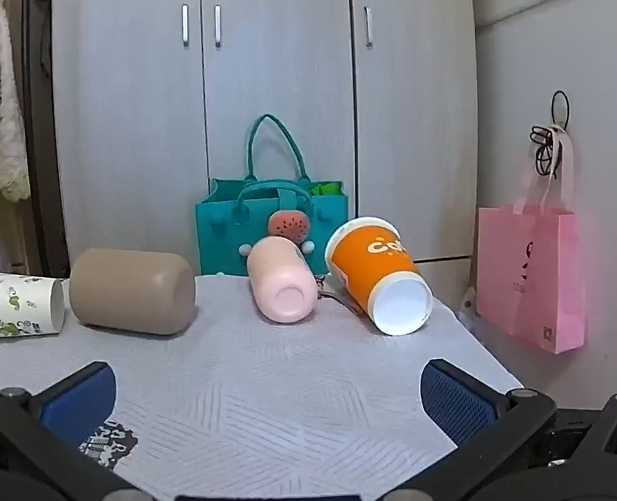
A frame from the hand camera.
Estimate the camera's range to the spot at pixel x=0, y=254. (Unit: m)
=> 1.003 m
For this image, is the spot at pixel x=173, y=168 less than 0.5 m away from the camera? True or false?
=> false
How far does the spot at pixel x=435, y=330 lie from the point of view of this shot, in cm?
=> 44.3 cm
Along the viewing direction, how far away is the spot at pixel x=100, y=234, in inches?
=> 40.9 in
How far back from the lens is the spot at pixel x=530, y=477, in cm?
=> 5.9 cm
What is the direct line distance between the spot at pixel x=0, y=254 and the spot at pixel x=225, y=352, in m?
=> 0.927 m
